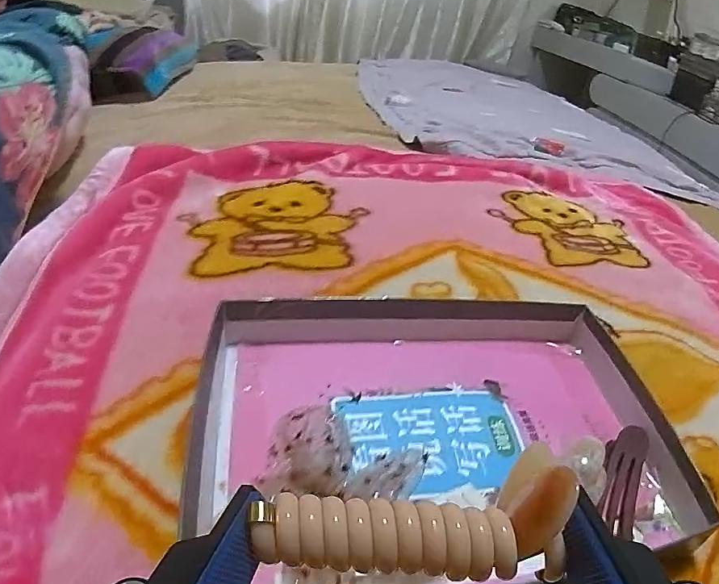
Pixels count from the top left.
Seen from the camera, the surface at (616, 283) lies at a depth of 20.2 in.
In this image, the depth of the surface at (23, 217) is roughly 16.8 in.
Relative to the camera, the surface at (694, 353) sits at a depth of 16.4 in.
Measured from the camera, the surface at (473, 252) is 20.8 in away.
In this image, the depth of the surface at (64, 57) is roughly 19.4 in.
